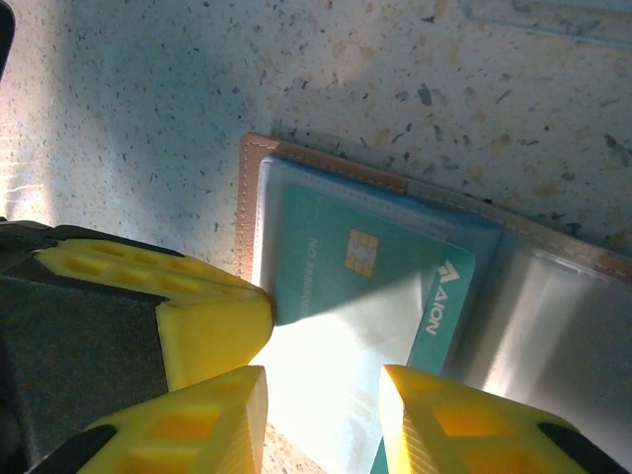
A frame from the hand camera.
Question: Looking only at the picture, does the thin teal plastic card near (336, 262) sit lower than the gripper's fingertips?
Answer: no

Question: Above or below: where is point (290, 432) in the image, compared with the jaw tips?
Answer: below

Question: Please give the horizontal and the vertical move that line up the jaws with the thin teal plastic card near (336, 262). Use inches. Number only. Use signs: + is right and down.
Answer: [0.1, -0.8]

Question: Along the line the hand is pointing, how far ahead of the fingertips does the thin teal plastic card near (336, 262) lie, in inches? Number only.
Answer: 0.9

